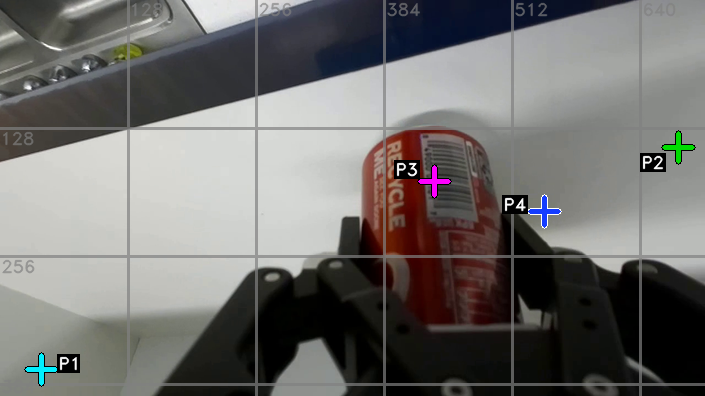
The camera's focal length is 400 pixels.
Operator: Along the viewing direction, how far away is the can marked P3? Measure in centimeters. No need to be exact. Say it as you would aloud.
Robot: Fifteen centimetres
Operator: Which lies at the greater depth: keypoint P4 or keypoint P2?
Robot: Keypoint P4
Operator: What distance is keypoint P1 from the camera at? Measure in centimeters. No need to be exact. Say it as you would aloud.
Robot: Forty-two centimetres
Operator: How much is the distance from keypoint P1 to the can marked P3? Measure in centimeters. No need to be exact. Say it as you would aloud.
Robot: Forty-eight centimetres
